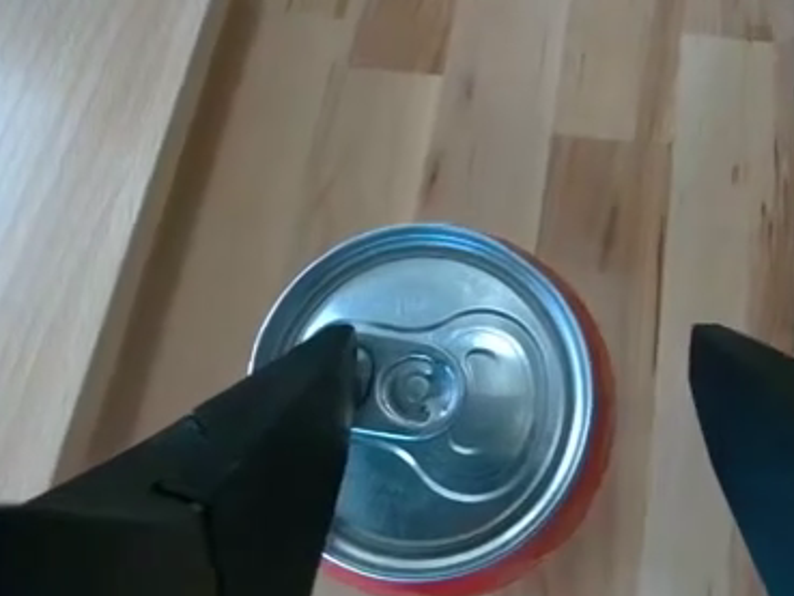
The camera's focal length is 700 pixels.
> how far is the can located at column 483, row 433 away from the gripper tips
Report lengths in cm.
1.3 cm
